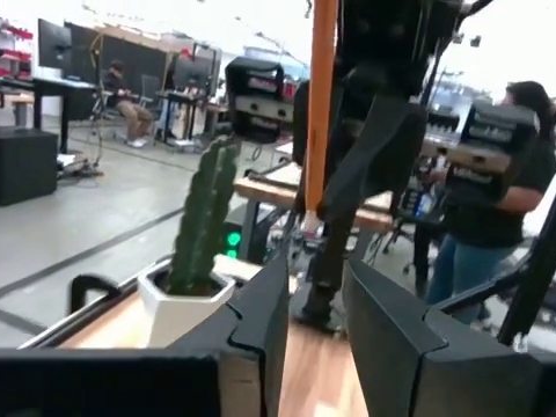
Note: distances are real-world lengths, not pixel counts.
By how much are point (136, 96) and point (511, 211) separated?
526.3cm

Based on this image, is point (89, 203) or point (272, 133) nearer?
point (272, 133)

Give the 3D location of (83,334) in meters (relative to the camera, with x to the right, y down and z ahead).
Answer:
(-0.325, 0.211, 0.631)

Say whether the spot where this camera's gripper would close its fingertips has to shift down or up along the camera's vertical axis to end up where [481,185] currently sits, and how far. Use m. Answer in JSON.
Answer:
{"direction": "up", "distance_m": 0.033}

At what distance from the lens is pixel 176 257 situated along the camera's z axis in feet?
1.831

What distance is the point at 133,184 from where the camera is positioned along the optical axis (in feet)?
15.034

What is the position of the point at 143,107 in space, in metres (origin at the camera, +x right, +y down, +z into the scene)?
(-2.039, -1.534, 5.727)

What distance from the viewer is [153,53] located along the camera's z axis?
5.447 metres

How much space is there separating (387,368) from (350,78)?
0.186 m

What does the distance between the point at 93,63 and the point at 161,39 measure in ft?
3.634

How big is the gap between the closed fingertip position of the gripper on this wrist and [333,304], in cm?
71.2

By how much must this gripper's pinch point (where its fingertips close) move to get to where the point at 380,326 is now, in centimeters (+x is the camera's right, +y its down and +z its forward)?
(0.8, 0.4, -3.3)

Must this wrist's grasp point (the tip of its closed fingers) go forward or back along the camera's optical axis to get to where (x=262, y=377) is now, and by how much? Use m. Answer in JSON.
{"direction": "back", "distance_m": 0.044}

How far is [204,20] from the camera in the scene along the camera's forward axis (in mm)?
5452

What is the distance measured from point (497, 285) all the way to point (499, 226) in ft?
3.981

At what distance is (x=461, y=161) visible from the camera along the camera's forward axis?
208mm

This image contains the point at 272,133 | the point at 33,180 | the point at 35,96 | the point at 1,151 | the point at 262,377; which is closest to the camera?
the point at 262,377

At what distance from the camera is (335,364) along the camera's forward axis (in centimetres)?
67.8

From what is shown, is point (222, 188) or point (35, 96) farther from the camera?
point (35, 96)

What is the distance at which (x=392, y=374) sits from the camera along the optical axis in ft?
0.233

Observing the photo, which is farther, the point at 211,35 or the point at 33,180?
the point at 211,35

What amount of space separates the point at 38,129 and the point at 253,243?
108.20 inches

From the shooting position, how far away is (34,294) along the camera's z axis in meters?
2.153

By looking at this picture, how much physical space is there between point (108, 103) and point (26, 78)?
1377 millimetres

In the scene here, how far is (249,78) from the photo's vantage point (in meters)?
0.236

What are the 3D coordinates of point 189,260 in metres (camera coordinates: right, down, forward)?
(-0.129, 0.076, 0.553)

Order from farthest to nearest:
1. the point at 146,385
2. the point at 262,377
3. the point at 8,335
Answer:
the point at 8,335 → the point at 262,377 → the point at 146,385
